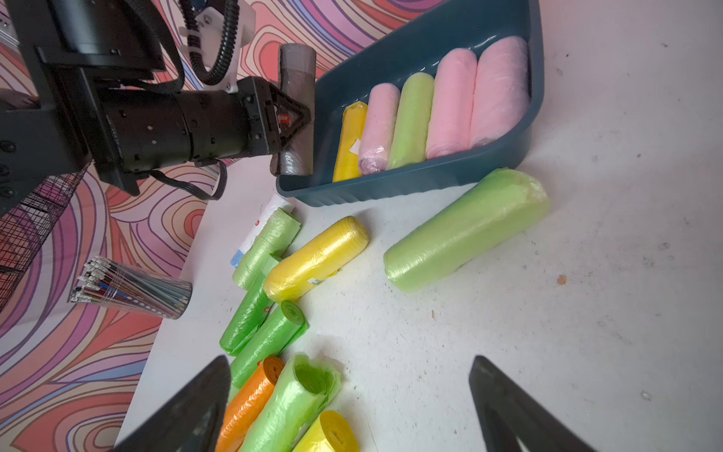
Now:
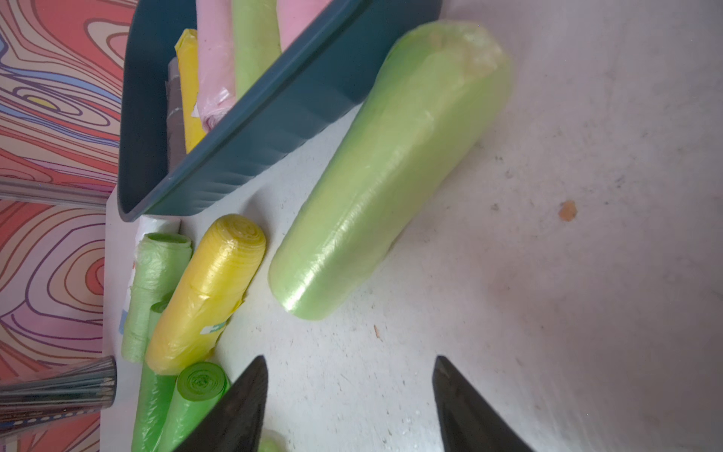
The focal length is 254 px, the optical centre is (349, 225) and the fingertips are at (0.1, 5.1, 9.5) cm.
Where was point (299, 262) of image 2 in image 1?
[411, 254]
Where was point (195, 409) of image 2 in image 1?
[286, 327]
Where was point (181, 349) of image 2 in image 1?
[290, 285]
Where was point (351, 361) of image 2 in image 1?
[409, 327]
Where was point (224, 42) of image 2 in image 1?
[385, 120]
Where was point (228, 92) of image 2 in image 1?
[383, 149]
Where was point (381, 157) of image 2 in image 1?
[475, 219]
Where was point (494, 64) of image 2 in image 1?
[541, 199]
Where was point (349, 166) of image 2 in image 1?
[455, 217]
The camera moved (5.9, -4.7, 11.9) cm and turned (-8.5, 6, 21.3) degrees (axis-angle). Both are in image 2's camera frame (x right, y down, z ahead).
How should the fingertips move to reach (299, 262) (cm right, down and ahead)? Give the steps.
In image 1: (411, 254)
Lens distortion: small
With the camera's turn undone = (411, 254) rotated by (8.5, -6, -21.3) degrees = (383, 198)
Shift in x = 383 - 299 = 84 px
Pixels from centre = 383 - 349 = 34 px
Depth = (focal length * move right - pixels from centre * move ahead) / shift = (254 * 5.9 - 34 * 11.9) / 84 = (1498.6 - 404.6) / 84 = 1094 / 84 = 13.0 cm
Right of the camera = (x - centre x) * depth / focal length = (299 - 349) * 13.0 / 254 = -2.6 cm
Down from the camera = (y - centre y) * depth / focal length = (262 - 225) * 13.0 / 254 = 1.9 cm
From the fingertips = (right, down, depth) - fingertips = (-2.6, 1.9, 13.0) - (0.1, 5.1, 9.5) = (-2.7, -3.2, 3.5) cm
Between the fingers? no
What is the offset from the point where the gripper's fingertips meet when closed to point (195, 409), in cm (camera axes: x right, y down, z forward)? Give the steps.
In image 1: (286, 327)
Lens distortion: small
With the camera's turn undone = (286, 327) rotated by (8.5, -6, -21.3) degrees = (296, 308)
Shift in x = 296 - 195 = 101 px
Pixels from centre = 296 - 349 = -53 px
Depth = (focal length * move right - pixels from centre * move ahead) / shift = (254 * 5.9 - (-53) * 11.9) / 101 = (1498.6 - (-630.7)) / 101 = 2129.3 / 101 = 21.1 cm
Right of the camera ~ -12.8 cm
Down from the camera ~ 14.3 cm
From the fingertips = (right, down, depth) - fingertips = (-12.8, 14.3, 21.1) - (0.1, 5.1, 9.5) = (-12.9, 9.2, 11.6) cm
Between the fingers? no
